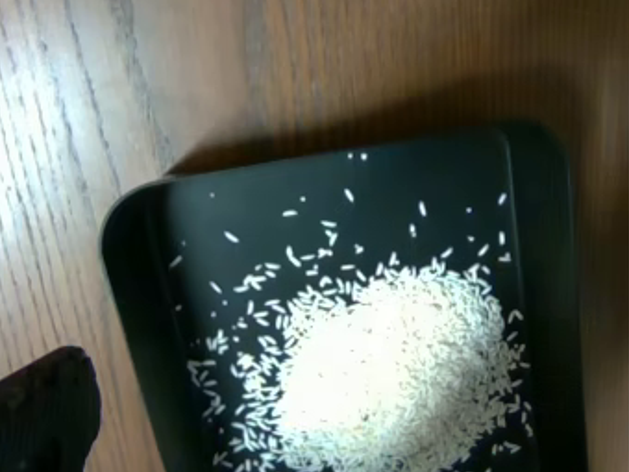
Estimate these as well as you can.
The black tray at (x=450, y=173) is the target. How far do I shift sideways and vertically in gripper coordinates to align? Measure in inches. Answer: 1.5 inches to the right and 2.2 inches down
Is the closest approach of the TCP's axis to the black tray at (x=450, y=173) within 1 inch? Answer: No
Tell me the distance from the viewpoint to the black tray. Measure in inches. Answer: 11.1 inches
